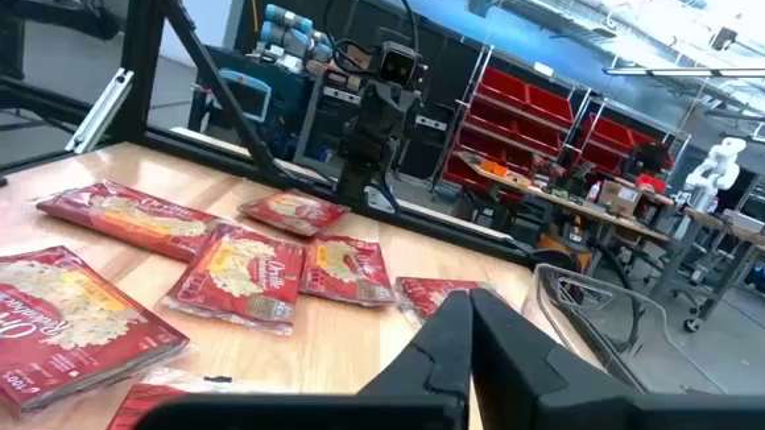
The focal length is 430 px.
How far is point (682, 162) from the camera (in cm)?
478.6
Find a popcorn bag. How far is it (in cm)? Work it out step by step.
Location: (344, 275)
Edge pixels: (306, 261), (388, 277)
Size in pixels = sqrt((388 - 306)^2 + (277 - 261)^2) = 84 px
Physical size: about 9.9 cm
Distance = focal length * physical size / size in pixels = 430 * 9.9 / 84 = 50.7 cm
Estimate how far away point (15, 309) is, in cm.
27.6
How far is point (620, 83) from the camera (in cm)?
494.9
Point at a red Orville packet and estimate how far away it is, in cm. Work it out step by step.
Location: (148, 222)
Edge pixels: (62, 192), (202, 240)
Size in pixels = sqrt((202 - 62)^2 + (240 - 192)^2) = 148 px
Physical size: about 14.3 cm
Distance = focal length * physical size / size in pixels = 430 * 14.3 / 148 = 41.5 cm
